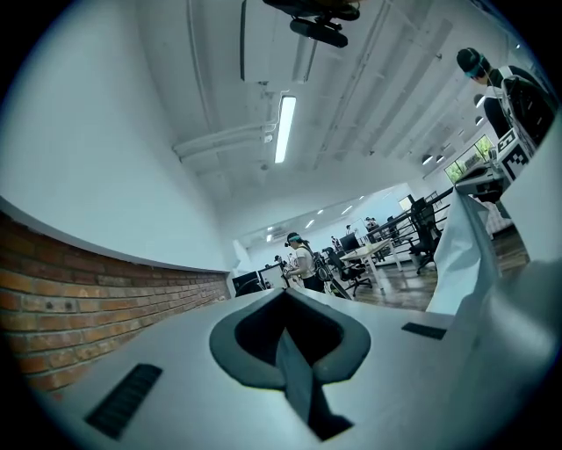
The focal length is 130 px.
Between the spot at (369, 295) and the spot at (336, 264), the one that comes first in depth is the spot at (369, 295).
The spot at (320, 201) lies at a distance from the spot at (391, 201) of about 3.2 m.
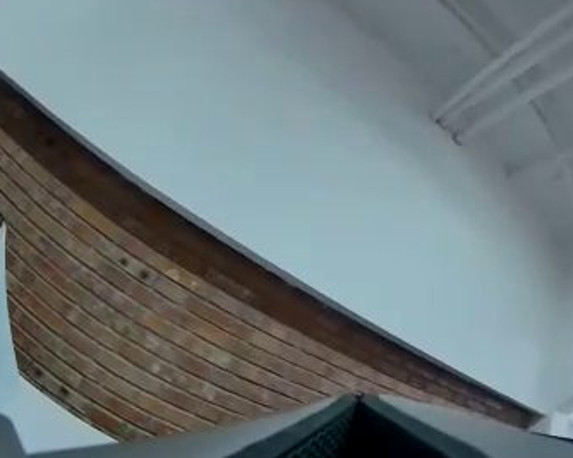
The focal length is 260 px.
Between the spot at (316, 115) and the spot at (486, 199), the one that comes first in depth is the spot at (316, 115).
The spot at (486, 199) lies at a distance from the spot at (223, 162) of about 1.5 m.
